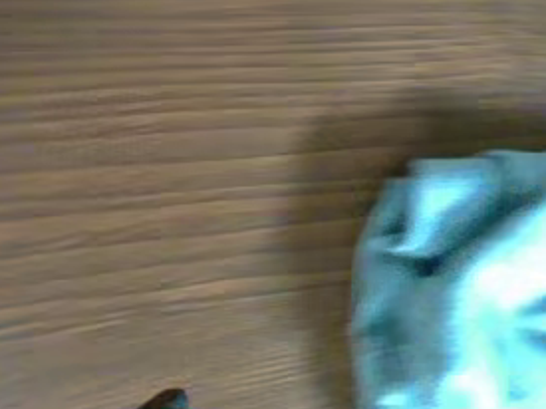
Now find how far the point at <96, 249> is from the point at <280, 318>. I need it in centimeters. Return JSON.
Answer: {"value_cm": 4.7}
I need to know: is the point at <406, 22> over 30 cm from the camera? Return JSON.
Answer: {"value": false}
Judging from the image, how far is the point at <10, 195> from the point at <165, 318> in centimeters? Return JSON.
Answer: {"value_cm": 4.4}
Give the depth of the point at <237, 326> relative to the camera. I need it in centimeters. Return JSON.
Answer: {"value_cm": 16.8}
